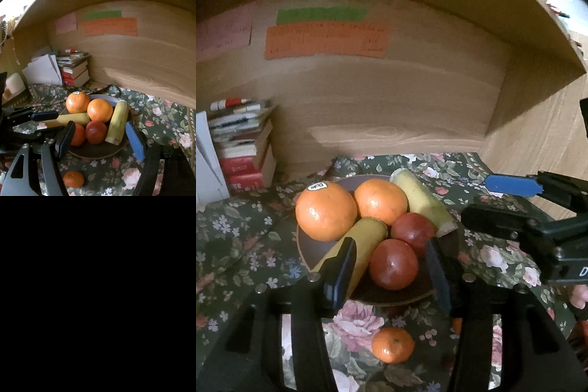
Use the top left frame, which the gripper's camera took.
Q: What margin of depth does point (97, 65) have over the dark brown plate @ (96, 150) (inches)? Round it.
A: 8 in
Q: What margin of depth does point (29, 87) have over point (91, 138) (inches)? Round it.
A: 7 in
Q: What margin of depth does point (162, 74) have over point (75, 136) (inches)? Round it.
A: 3 in
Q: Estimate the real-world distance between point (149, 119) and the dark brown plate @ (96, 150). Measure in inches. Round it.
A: 7 in
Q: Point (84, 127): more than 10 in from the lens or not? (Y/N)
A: N
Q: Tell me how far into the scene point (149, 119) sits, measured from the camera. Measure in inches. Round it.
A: 9 in
